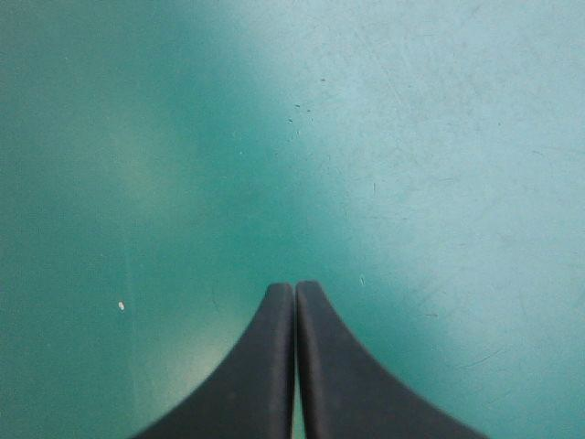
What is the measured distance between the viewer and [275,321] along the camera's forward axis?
0.09 meters

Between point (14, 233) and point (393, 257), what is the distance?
31.9 centimetres

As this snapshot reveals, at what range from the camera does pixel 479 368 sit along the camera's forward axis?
293 mm

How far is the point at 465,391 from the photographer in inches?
11.50

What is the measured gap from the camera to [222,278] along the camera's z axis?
34.3 cm

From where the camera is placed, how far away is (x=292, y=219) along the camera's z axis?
34.0 centimetres

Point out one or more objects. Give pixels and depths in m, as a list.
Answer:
- teal-green cover [439,137]: 0.330 m

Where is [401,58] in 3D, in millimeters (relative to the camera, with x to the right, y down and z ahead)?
(87, -106, 349)

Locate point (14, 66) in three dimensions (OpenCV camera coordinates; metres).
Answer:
(-0.260, -0.124, 0.433)

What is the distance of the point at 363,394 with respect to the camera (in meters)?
0.07

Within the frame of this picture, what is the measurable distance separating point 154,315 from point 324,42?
0.25 metres

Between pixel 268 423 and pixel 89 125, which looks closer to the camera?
pixel 268 423

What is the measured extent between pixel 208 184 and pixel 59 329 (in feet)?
0.55

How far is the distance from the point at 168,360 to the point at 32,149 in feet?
0.74

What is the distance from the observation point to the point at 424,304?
1.011 feet

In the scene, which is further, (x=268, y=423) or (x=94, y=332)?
(x=94, y=332)

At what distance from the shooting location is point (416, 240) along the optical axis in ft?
1.04
